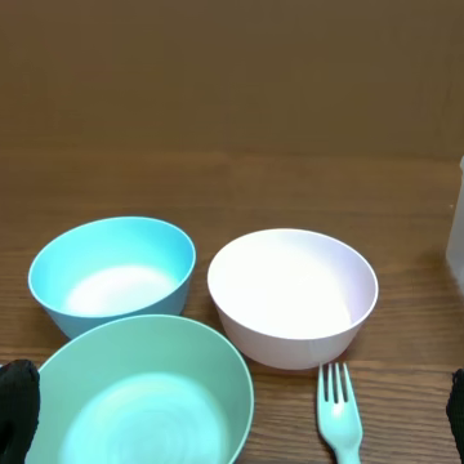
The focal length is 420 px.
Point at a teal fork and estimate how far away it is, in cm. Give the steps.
Position in the image: (339, 418)
Opposite edges: (317, 413), (358, 413)
Size in pixels = 358 - 317 = 41 px
Actual size ≈ 2.4 cm
Distance from the camera = focal length · actual size / size in pixels = 420 · 2.4 / 41 = 24.6 cm
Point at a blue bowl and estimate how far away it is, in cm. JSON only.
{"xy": [110, 272], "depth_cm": 36.0}
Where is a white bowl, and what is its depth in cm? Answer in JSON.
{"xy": [293, 282], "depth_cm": 34.5}
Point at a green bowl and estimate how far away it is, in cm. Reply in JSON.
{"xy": [147, 393], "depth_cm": 26.3}
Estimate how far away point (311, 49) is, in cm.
51.8
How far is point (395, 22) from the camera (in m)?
0.497
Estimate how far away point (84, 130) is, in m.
0.595
